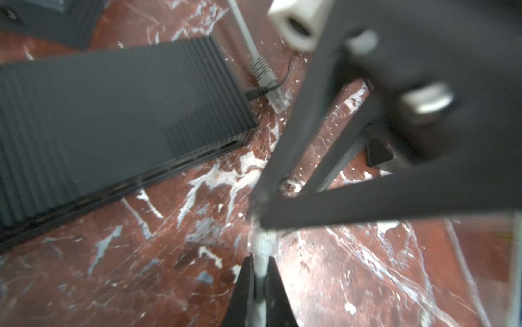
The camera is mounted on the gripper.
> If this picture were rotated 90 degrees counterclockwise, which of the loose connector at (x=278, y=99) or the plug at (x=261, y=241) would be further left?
the loose connector
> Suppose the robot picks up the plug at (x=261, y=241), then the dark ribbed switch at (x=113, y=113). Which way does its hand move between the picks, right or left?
left
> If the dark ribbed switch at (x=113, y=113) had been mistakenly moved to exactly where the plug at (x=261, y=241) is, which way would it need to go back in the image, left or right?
left
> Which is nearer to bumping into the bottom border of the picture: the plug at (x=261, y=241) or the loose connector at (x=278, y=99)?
the plug
